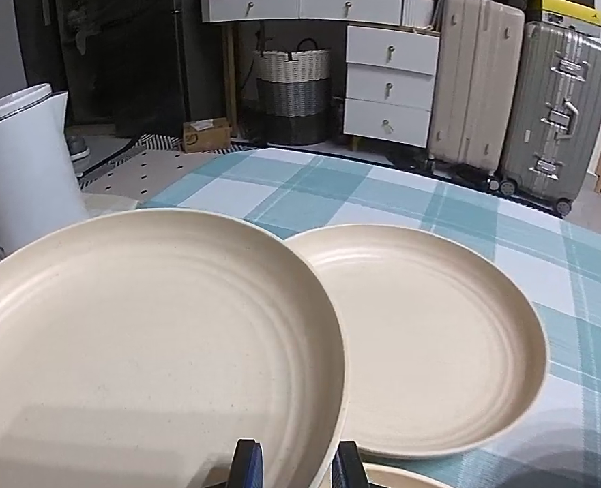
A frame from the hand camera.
| the surface at <496, 121> depth estimate | 1.57 m. |
| direct distance the surface at <496, 121>–the surface at <470, 179> | 0.29 m. |
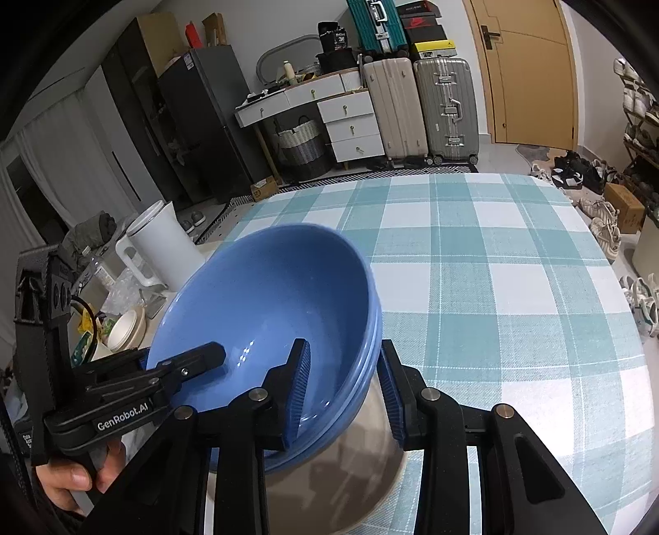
| the surface at <536, 336> depth estimate | 0.20 m. |
| direct distance the surface at <445, 286>–the surface at <195, 296> | 0.27 m. |
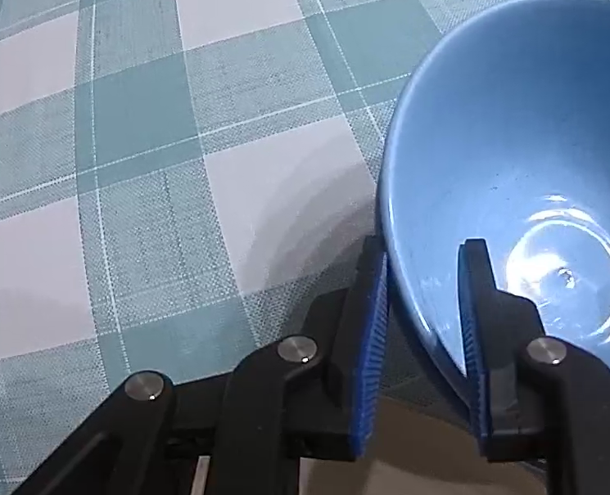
| the surface at <22, 177> depth estimate | 0.28 m. |
| direct distance the surface at <104, 146>–the surface at <317, 287> | 0.15 m. |
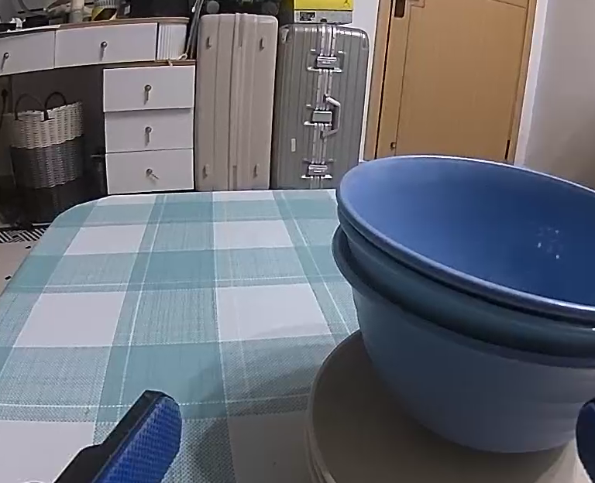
| the surface at <133, 320> depth estimate | 0.37 m. |
| direct distance the surface at <339, 111>–the surface at <133, 320> | 1.88 m. |
